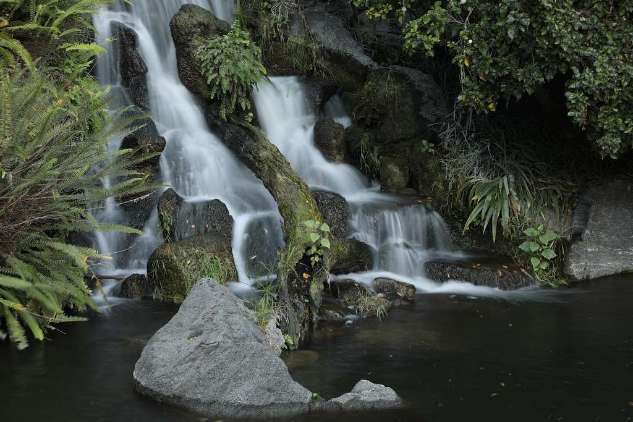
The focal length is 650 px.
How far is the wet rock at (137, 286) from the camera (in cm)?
732.4
